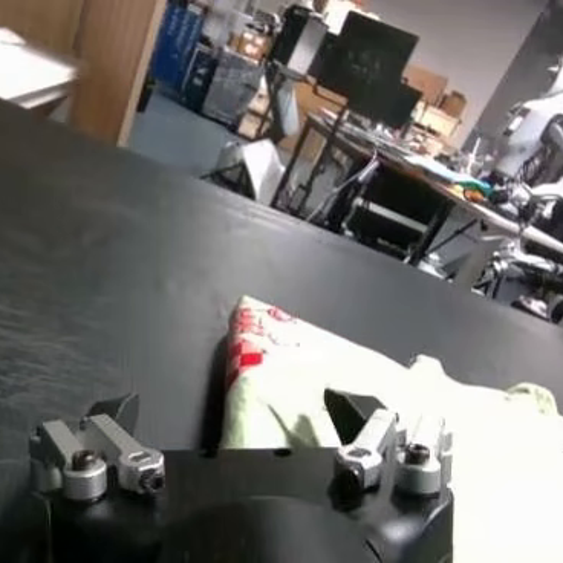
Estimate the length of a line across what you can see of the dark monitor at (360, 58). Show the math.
Physical size: about 31.5 cm
Edge pixels: (334, 45), (399, 78)
Apparent size = sqrt((399 - 334)^2 + (78 - 45)^2) = 73 px
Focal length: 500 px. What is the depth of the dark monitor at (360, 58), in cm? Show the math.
Distance = focal length * physical size / apparent size = 500 * 31.5 / 73 = 215.8 cm
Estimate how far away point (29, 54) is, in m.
0.927
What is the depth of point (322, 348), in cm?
29.3
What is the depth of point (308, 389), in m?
0.267
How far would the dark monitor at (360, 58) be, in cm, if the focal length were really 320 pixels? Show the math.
Distance = focal length * physical size / apparent size = 320 * 31.5 / 73 = 138.1 cm
